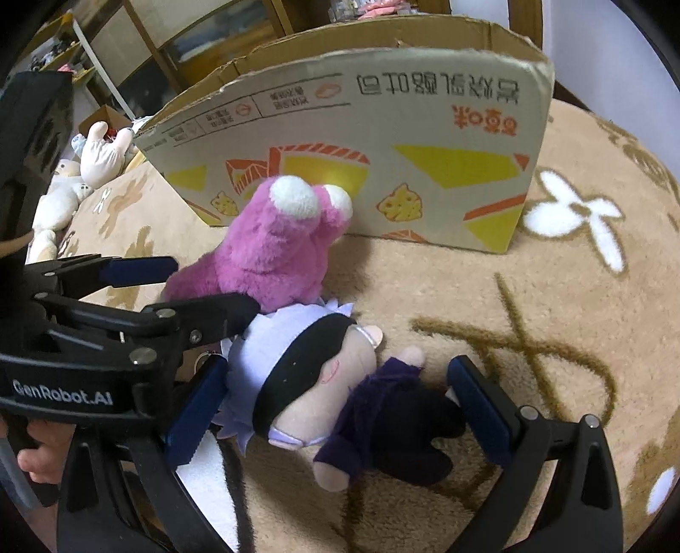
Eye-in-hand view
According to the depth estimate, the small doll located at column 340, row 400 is ninety-three millimetres from the camera.
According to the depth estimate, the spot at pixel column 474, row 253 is one hundred thirty-six millimetres from the camera.
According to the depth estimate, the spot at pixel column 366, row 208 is one hundred thirty-six millimetres from the camera.
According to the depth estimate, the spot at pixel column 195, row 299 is eighty-five millimetres from the camera.
